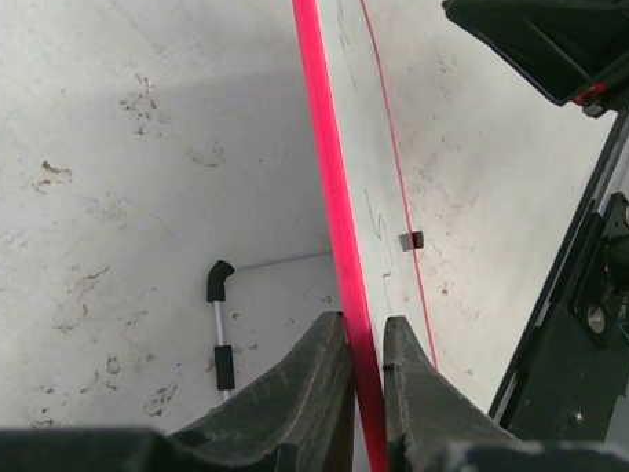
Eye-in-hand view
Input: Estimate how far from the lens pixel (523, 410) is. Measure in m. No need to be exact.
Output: 0.50 meters
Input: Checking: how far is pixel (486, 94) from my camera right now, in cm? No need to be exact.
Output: 57 centimeters
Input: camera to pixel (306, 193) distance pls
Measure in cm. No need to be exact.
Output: 42 centimeters
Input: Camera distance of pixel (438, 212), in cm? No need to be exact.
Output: 50 centimeters
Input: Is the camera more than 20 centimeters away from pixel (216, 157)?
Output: Yes
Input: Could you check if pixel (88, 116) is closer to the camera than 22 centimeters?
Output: No
